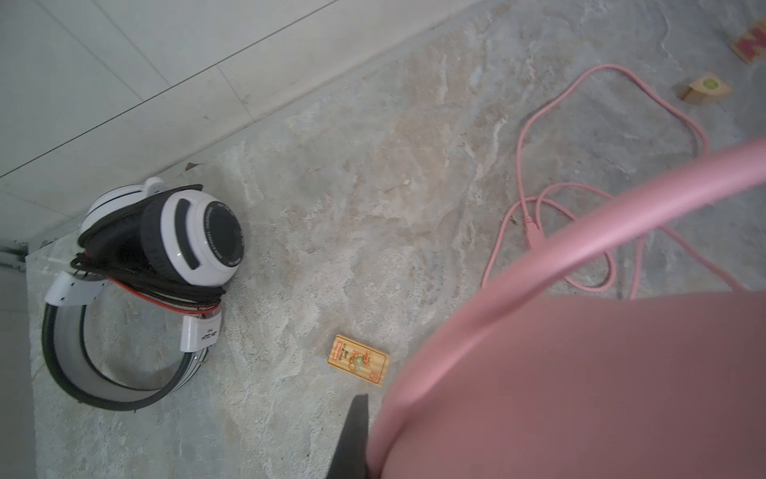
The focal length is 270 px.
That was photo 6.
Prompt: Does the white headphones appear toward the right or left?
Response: left

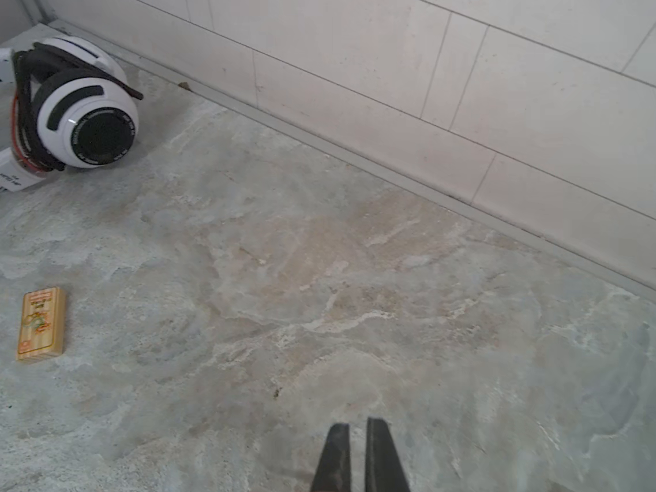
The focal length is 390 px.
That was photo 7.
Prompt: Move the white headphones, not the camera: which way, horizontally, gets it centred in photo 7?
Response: right

